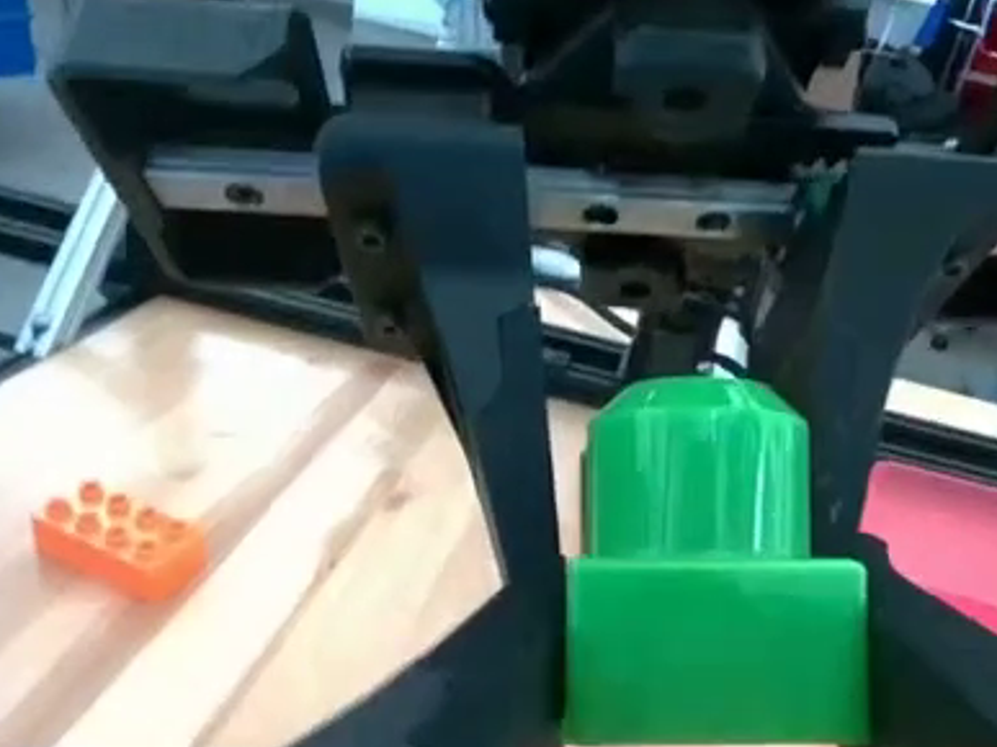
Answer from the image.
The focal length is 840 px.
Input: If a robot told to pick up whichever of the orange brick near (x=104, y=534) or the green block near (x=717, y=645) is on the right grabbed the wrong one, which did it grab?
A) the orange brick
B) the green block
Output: A)
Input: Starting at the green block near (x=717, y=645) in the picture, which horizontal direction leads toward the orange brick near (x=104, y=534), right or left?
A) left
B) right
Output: A)
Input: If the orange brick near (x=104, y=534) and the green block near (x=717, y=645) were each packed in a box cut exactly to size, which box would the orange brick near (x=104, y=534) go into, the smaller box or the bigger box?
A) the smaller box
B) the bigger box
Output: B)
